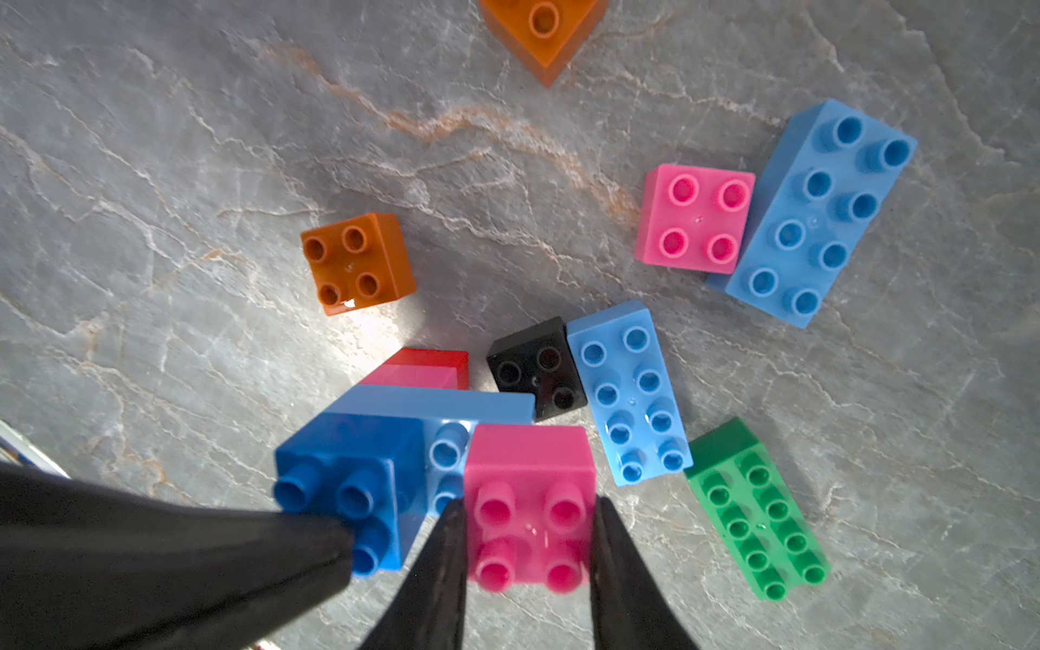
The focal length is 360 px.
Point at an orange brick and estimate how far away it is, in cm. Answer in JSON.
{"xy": [355, 251], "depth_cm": 13.2}
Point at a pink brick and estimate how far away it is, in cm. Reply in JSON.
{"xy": [528, 481], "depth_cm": 8.5}
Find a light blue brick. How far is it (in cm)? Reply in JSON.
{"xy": [839, 161], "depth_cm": 11.7}
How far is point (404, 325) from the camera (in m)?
0.162
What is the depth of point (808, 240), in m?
0.123
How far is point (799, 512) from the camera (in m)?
0.144
